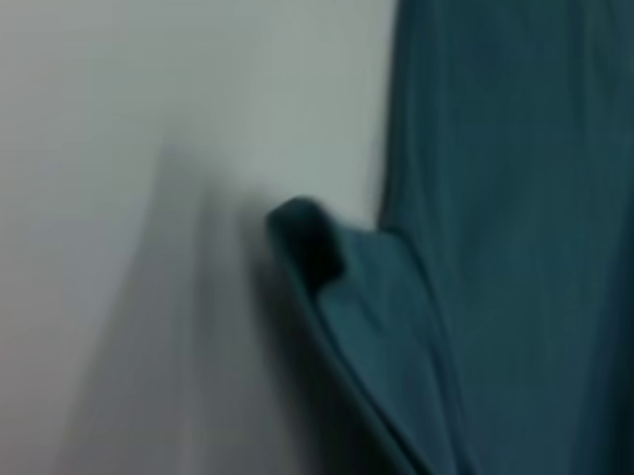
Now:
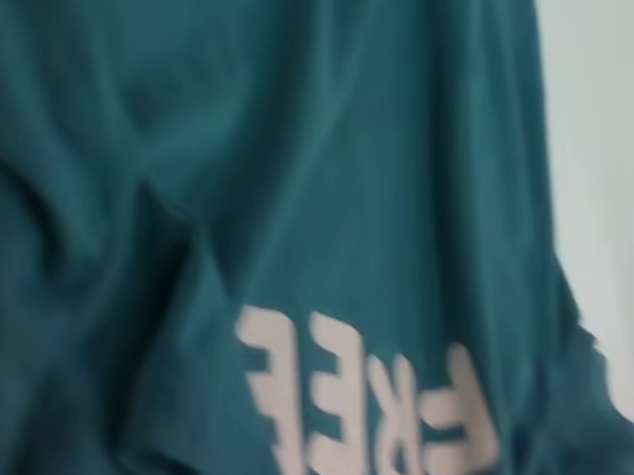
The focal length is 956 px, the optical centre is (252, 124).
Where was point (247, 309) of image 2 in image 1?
out of view
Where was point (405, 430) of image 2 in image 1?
out of view
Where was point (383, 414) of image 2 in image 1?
out of view
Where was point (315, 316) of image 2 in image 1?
out of view
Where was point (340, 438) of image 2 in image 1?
out of view
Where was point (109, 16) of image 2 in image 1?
[552, 231]
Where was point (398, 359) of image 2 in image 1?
out of view
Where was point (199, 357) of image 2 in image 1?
out of view
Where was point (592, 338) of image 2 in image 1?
out of view
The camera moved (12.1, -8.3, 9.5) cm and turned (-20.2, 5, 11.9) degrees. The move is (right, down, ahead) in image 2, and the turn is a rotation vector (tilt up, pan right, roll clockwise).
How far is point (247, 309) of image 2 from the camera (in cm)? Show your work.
Match in image 1: out of view, so can't triangulate
Depth ≈ 30.8 cm
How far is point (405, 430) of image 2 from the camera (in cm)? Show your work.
Match in image 1: out of view, so can't triangulate
Depth ≈ 36.9 cm
